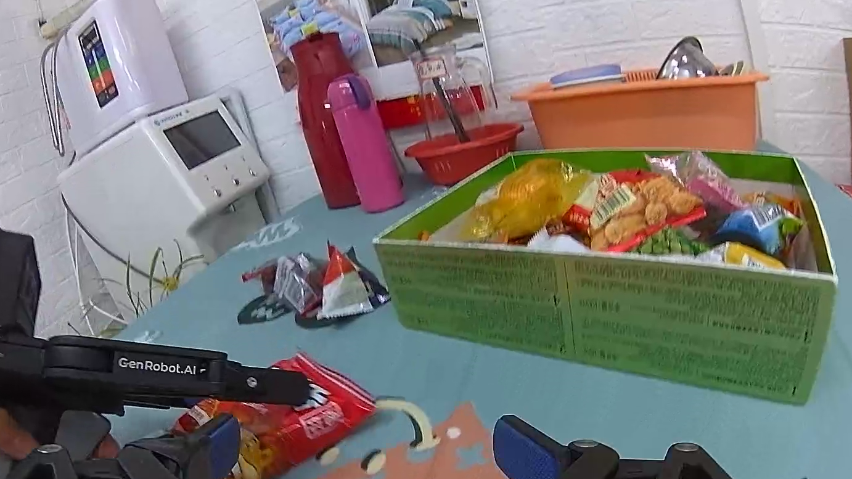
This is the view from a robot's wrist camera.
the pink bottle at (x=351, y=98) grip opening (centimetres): 6.1
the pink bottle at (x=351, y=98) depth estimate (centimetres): 57.0
